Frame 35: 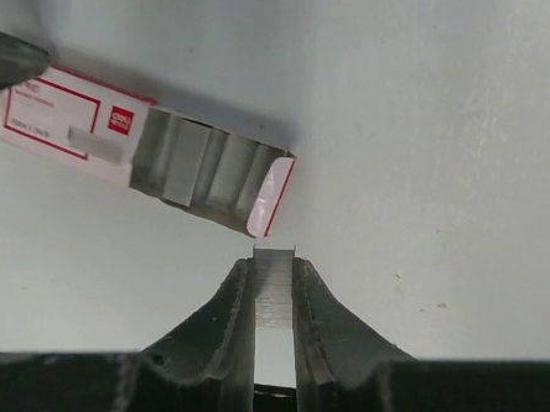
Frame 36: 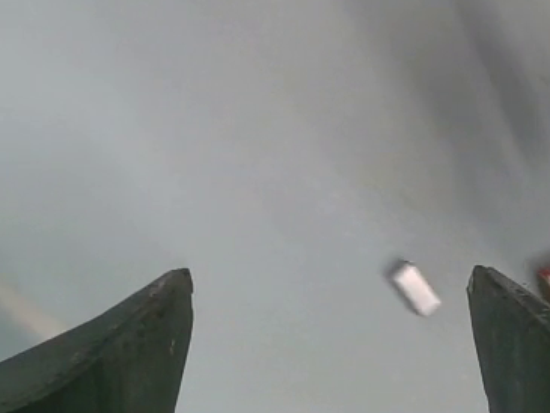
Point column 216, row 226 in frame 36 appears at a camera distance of 27.4 cm.
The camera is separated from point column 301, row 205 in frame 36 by 28.4 cm.
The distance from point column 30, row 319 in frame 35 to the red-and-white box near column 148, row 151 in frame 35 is 12.5 cm.
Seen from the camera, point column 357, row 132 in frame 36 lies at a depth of 29.0 cm.
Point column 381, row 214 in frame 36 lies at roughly 29.5 cm from the camera.
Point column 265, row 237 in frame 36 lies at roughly 28.0 cm from the camera.
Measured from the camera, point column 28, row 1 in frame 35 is 20.2 cm away.
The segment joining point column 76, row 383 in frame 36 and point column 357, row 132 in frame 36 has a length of 22.4 cm.
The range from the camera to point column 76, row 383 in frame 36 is 8.6 cm.
